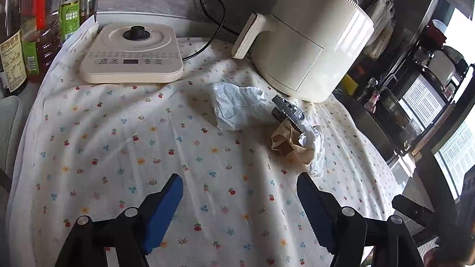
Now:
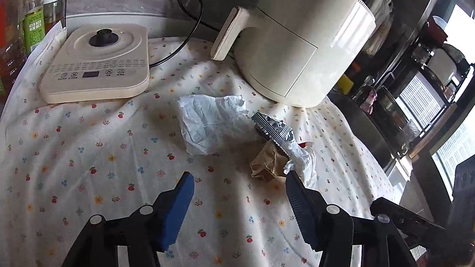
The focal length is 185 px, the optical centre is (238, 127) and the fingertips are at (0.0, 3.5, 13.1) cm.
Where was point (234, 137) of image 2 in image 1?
[256, 118]
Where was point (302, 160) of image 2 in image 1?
[312, 134]
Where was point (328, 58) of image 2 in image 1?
[332, 60]
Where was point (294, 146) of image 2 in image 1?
[306, 123]
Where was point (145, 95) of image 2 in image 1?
[180, 82]
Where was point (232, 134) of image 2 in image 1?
[254, 115]
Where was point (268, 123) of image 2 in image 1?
[285, 105]
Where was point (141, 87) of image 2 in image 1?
[177, 74]
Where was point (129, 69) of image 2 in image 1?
[165, 59]
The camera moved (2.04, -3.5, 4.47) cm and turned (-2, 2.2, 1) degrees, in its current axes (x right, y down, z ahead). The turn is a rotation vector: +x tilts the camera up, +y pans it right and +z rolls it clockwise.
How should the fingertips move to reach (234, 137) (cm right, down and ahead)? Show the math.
Match in image 1: (256, 118)
Lens distortion: small
With the camera's turn undone = (256, 118) rotated by (2, -2.2, -1) degrees = (249, 111)
Shift in y = 111 - 137 = -26 px
Pixels from centre = 111 - 127 = -16 px
Depth = (focal length * move down - pixels from centre * move ahead) / shift = (185 * (-3.5) - (-16) * 4.47) / (-26) = (-647.5 - (-71.52)) / (-26) = -575.98 / (-26) = 22.2 cm
Right of the camera = (x - centre x) * depth / focal length = (234 - 238) * 22.2 / 185 = -0.5 cm
Down from the camera = (y - centre y) * depth / focal length = (137 - 127) * 22.2 / 185 = 1.2 cm
Offset = (right, down, depth) - fingertips = (-0.5, 1.2, 22.2) - (0.0, 3.5, 13.1) = (-0.5, -2.3, 9.1) cm
Would closing now pinch that exact spot? no
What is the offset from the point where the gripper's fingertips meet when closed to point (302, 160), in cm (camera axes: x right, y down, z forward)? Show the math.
Match in image 1: (312, 134)
Lens distortion: small
With the camera's turn undone = (312, 134) rotated by (2, -2.2, -1) degrees = (304, 126)
Shift in y = 126 - 160 = -34 px
Pixels from centre = 126 - 127 = -1 px
Depth = (focal length * move down - pixels from centre * move ahead) / shift = (185 * (-3.5) - (-1) * 4.47) / (-34) = (-647.5 - (-4.47)) / (-34) = -643.03 / (-34) = 18.9 cm
Right of the camera: about 6.9 cm
Down from the camera: about 3.5 cm
Offset = (right, down, depth) - fingertips = (6.9, 3.5, 18.9) - (0.0, 3.5, 13.1) = (6.9, 0.0, 5.8) cm
Would closing now pinch that exact spot? no
